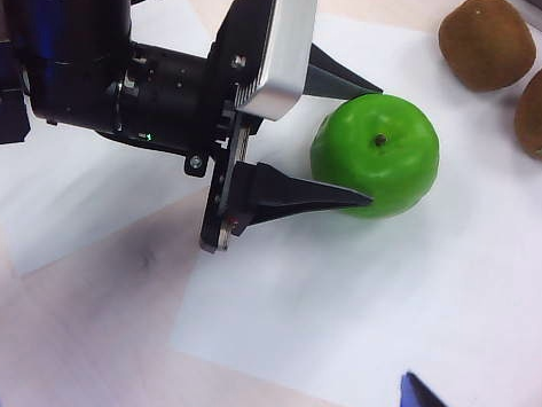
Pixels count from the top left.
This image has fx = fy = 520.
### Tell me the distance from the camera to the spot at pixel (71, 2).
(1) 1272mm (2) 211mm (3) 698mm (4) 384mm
2

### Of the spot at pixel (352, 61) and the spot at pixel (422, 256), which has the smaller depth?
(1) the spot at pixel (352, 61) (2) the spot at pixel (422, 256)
2

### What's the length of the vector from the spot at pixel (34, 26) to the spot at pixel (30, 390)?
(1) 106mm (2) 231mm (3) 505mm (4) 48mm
2

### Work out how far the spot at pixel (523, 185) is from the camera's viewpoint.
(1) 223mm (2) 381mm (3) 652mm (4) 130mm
2

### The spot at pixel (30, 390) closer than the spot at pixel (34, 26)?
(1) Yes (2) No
2

